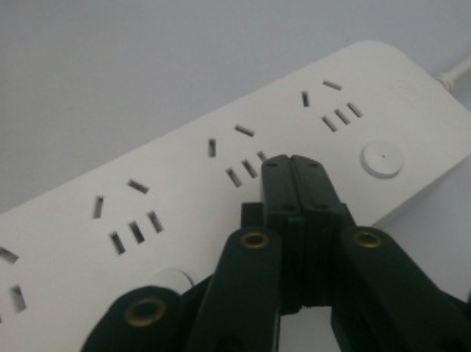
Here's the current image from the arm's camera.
| width (the round switch button) (mm) | 15 |
| the round switch button z distance from camera (mm) | 121 |
